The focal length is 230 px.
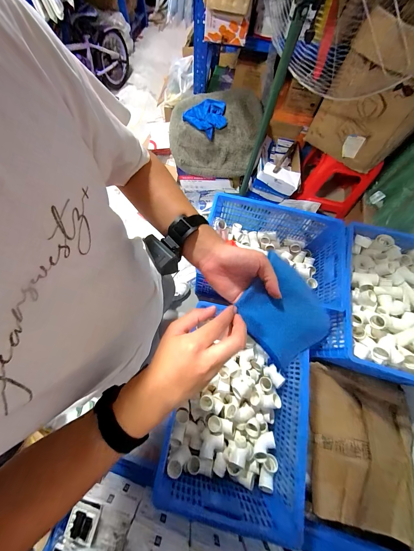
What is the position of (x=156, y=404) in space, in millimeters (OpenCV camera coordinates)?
(-60, 140, 277)

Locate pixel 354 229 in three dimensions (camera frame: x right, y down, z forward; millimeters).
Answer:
(735, -258, 1205)

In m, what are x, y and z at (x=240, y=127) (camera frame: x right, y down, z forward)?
(0.178, -0.846, 1.206)

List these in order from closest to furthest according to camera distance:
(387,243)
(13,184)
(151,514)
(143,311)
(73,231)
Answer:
1. (13,184)
2. (73,231)
3. (143,311)
4. (151,514)
5. (387,243)

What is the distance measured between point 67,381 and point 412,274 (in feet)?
4.45

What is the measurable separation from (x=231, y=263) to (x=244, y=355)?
92.2 cm

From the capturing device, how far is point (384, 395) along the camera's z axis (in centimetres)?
122.0

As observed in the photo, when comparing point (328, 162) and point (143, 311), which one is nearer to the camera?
point (143, 311)

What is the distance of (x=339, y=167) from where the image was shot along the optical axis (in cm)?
127.3

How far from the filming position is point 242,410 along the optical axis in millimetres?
1107

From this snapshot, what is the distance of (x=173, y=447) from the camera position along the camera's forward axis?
3.375 feet

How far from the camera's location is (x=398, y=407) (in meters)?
1.18

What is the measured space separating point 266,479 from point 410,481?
0.57 metres

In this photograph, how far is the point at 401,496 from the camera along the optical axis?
107.9 cm

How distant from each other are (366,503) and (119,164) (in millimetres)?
1489

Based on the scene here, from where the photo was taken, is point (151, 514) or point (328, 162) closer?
point (151, 514)

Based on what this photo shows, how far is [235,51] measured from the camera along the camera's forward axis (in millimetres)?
1499

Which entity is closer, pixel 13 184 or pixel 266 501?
pixel 13 184

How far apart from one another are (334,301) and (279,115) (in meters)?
1.19

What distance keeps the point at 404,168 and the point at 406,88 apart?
0.55 meters

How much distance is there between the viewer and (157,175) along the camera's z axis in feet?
1.19

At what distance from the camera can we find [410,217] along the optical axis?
4.025ft

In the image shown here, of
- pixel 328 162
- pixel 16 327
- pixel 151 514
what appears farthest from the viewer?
pixel 328 162
